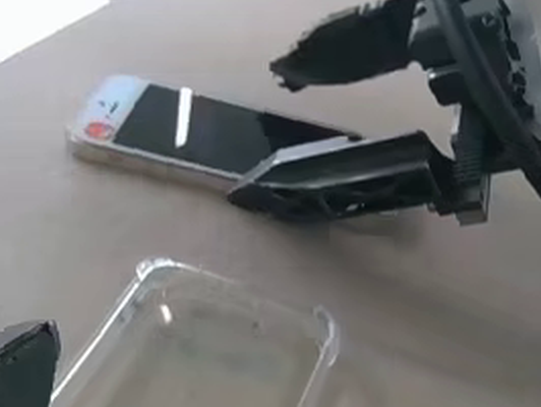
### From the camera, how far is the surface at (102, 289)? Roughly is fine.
Estimated at 0.23 meters.

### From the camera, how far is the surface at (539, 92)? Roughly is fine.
Estimated at 0.24 meters.

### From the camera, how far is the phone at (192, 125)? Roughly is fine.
Estimated at 0.31 meters.

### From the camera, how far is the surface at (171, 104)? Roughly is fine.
Estimated at 0.32 meters.

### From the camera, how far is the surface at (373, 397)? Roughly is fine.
Estimated at 0.21 meters.

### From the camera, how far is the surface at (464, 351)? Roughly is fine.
Estimated at 0.24 meters.

